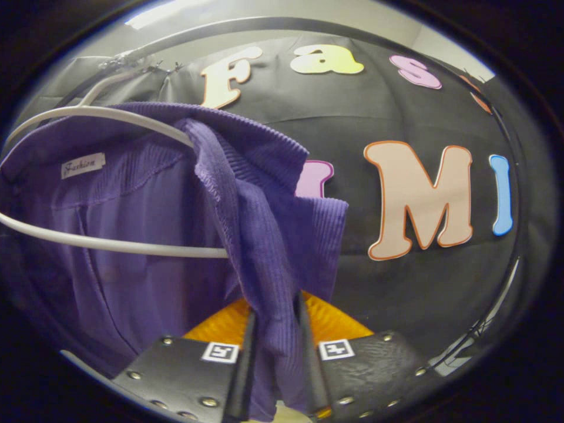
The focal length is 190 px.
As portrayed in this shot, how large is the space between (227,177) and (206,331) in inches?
3.86

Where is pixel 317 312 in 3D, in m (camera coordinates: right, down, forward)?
(0.022, 0.070, 0.098)

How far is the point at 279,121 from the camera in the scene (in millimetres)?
435

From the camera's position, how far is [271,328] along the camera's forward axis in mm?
94

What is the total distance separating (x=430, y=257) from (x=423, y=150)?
0.305 metres

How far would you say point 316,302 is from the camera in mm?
113

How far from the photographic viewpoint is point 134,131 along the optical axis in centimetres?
9.1

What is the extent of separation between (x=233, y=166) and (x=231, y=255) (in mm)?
64

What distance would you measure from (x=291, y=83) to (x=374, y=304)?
2.409 feet

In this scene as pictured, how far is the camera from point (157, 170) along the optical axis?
4.18 inches

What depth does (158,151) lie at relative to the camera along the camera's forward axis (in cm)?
10.4

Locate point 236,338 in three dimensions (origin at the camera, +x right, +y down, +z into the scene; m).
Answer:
(-0.022, 0.071, 0.070)

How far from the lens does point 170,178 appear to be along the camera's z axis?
108mm

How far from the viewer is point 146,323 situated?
0.107 metres

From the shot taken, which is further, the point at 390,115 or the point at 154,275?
the point at 390,115

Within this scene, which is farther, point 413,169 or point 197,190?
point 413,169

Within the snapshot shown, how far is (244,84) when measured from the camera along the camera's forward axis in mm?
469

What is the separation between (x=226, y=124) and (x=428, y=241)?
1.644 feet

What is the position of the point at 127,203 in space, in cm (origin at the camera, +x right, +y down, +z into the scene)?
(-11.3, -0.8, 10.4)

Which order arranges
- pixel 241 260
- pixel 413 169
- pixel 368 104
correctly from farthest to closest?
1. pixel 368 104
2. pixel 413 169
3. pixel 241 260

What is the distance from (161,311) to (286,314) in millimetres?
107

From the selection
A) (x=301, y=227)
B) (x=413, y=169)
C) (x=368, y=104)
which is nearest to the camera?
(x=301, y=227)
